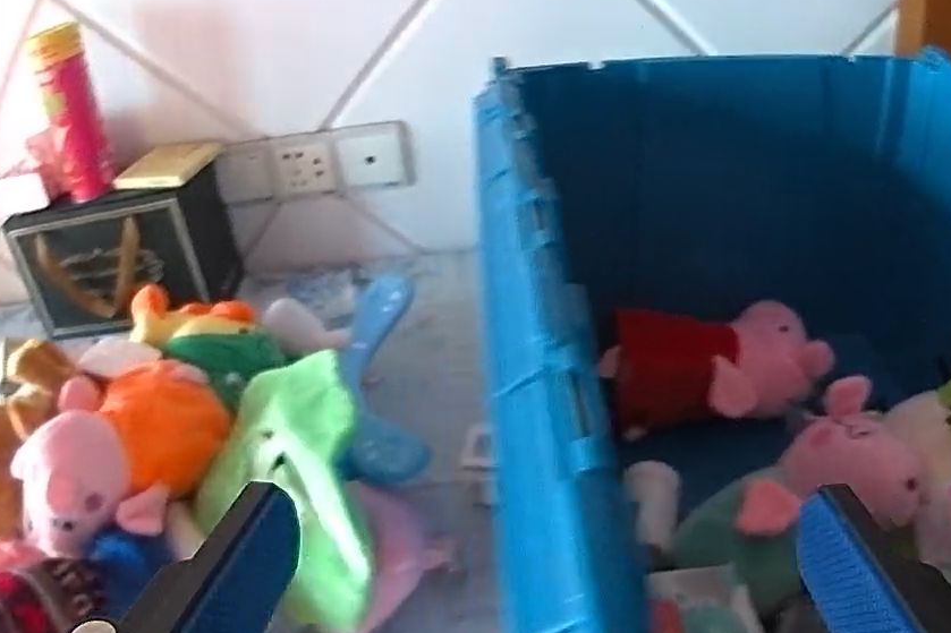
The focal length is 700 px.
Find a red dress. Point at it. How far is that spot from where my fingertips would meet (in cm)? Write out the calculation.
Where the fingertips would meet: pixel (549, 478), depth: about 13.1 cm
Red dress: pixel (667, 353), depth: about 55.4 cm
Ahead = object depth - fingertip depth = 55.4 - 13.1 = 42.3 cm
Right of the fingertips: about 9.3 cm
Down from the fingertips: about 1.1 cm
Distance = sqrt(ahead^2 + right^2 + down^2) = sqrt(42.3^2 + 9.3^2 + 1.1^2) = 43.3 cm
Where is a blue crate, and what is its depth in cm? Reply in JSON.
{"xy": [913, 205], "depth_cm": 57.5}
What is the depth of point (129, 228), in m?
0.68
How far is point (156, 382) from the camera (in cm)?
48.1
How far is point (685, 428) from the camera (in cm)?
57.7
